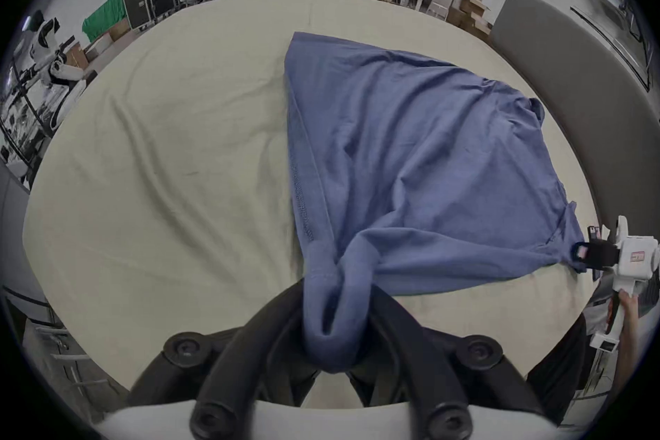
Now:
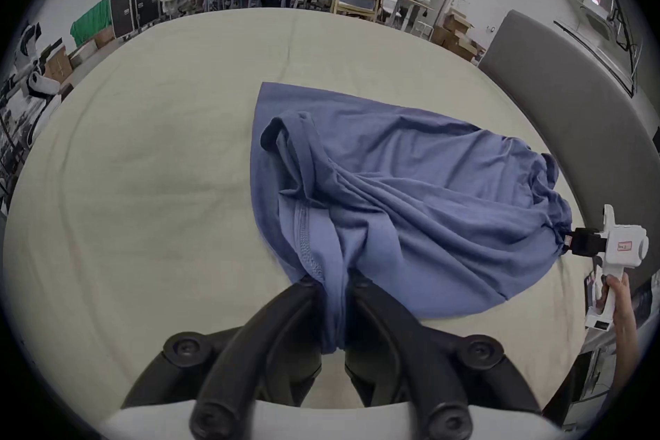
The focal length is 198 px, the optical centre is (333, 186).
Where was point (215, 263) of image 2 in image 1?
[266, 109]
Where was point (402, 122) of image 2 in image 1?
[392, 55]
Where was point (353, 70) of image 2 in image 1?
[360, 31]
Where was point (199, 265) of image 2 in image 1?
[254, 111]
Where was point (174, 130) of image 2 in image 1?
[233, 59]
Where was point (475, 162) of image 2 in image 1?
[452, 84]
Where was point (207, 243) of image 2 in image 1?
[261, 101]
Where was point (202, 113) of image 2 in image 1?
[253, 51]
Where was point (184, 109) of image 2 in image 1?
[238, 50]
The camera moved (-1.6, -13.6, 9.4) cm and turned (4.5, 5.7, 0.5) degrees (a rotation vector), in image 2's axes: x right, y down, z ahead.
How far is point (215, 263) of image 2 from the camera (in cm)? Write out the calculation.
Same point in image 1: (266, 109)
Lens distortion: too large to triangulate
Estimated depth ≈ 12.9 cm
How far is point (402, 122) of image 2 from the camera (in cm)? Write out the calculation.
Same point in image 1: (392, 55)
Lens distortion: too large to triangulate
Estimated depth ≈ 24.8 cm
